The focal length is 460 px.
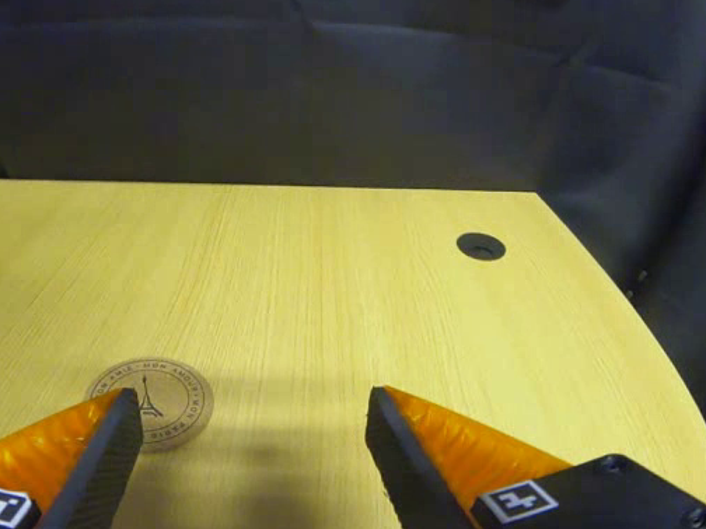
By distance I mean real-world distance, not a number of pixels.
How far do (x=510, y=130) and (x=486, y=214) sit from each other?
12.3 centimetres

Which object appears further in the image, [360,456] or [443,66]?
[443,66]

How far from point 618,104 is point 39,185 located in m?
0.817

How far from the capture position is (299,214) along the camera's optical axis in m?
0.517

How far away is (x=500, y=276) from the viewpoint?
446 millimetres

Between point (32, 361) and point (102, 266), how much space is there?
0.146m

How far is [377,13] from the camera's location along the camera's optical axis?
1.306 ft

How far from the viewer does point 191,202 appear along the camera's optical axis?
20.58 inches

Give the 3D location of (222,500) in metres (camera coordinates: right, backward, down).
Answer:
(-0.067, -0.232, 0.166)

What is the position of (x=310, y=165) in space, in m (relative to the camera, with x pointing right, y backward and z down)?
(-0.051, -0.549, -0.139)

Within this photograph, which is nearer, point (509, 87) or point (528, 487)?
point (528, 487)

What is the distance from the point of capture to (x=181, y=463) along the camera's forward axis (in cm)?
24.8

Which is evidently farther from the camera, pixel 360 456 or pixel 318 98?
pixel 318 98

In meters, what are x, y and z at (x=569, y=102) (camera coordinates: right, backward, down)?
(0.288, -0.495, -0.214)

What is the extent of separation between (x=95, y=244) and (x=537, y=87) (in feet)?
1.819

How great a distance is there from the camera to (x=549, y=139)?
538 mm

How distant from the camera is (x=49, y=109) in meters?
0.428

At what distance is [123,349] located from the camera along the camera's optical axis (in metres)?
0.319

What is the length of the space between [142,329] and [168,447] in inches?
5.00

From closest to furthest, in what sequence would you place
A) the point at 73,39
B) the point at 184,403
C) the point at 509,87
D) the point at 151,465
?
the point at 151,465, the point at 184,403, the point at 73,39, the point at 509,87

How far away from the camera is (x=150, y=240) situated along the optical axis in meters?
0.448

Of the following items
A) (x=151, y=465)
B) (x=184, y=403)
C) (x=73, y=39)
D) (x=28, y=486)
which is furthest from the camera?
(x=73, y=39)

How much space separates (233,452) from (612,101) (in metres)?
0.604
